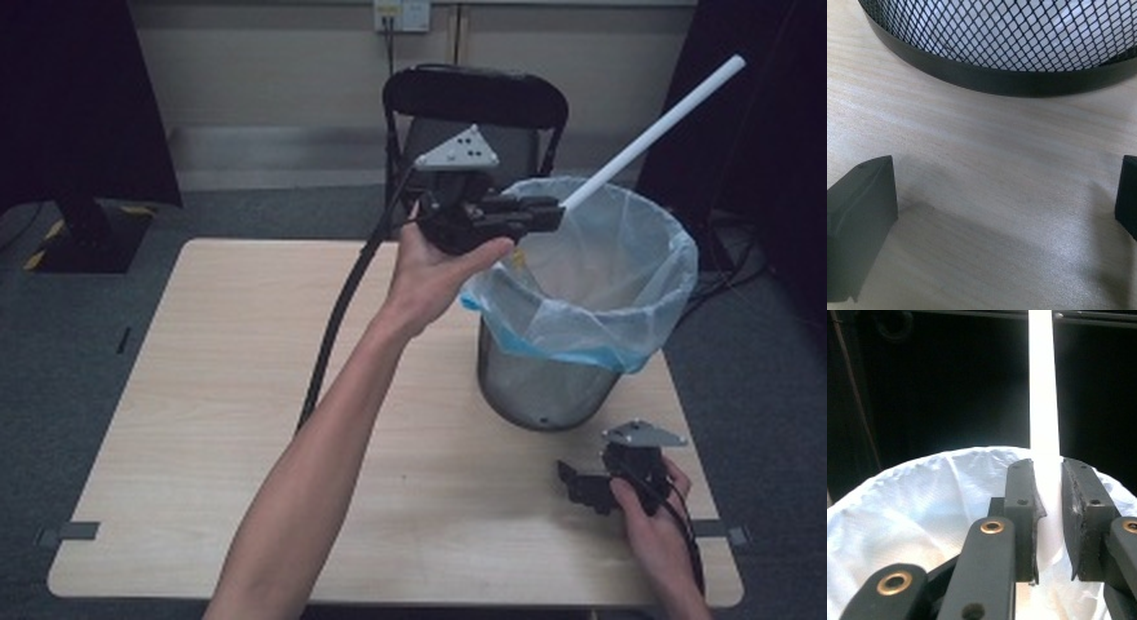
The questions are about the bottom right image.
Q: distance camera the open bag @ <907, 509>
Round it. Say it as you would aloud.
A: twenty-seven centimetres
Q: quick q: point <912, 424> under 60 centimetres from the cam? Return a boolean.
A: false
Q: which of point <928, 514> and point <1131, 458> does the camera see from farther away
A: point <1131, 458>
Q: Estimate how far from the lens point <1024, 430> is. Round it. Say it as you would aloud.
A: one hundred twenty centimetres
